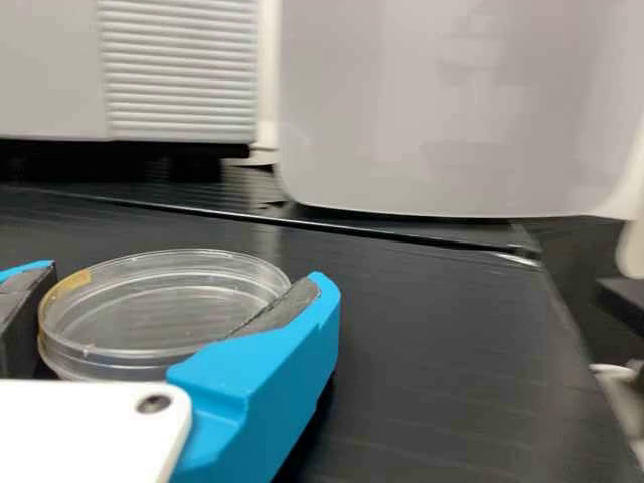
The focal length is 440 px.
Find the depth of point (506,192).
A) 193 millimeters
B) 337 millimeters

B)

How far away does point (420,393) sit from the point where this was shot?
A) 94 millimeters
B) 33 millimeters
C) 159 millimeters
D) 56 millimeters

C)

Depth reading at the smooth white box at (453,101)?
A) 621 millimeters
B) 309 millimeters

B)

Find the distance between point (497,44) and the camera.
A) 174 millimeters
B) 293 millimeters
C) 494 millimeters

B)

